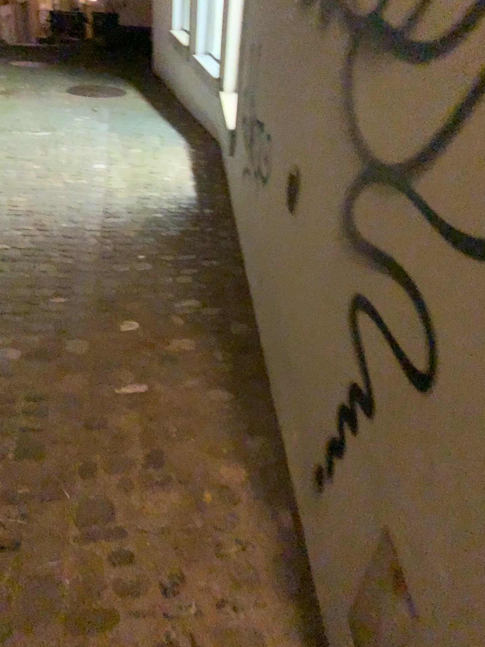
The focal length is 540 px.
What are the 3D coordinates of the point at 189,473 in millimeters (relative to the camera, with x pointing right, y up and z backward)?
(-149, -423, -1539)

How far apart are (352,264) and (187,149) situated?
3758 millimetres

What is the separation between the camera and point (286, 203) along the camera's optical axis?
1.83 meters

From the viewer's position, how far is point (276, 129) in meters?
2.12

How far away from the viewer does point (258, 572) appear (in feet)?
4.24

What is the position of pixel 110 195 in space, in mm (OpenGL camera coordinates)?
(-845, 820, -3470)

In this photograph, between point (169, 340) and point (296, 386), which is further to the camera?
point (169, 340)

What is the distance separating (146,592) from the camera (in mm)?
1233

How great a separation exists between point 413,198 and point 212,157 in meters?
3.75

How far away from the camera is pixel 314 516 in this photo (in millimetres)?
1347

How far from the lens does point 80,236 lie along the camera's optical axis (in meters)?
2.90

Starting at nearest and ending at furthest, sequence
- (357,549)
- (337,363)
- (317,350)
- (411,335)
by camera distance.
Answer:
1. (411,335)
2. (357,549)
3. (337,363)
4. (317,350)

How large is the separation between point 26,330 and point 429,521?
69.7 inches

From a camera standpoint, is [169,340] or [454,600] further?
[169,340]

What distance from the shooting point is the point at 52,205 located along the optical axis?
10.6 feet

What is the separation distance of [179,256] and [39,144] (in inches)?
91.3

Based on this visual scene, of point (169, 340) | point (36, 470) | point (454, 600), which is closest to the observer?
point (454, 600)

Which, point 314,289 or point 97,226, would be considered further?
point 97,226

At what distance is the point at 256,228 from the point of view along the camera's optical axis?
258cm

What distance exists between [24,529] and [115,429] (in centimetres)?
40

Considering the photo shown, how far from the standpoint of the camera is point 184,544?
4.41ft

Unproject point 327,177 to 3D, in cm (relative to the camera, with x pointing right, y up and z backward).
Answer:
(20, 35, -130)

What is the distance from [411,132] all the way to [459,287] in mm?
275
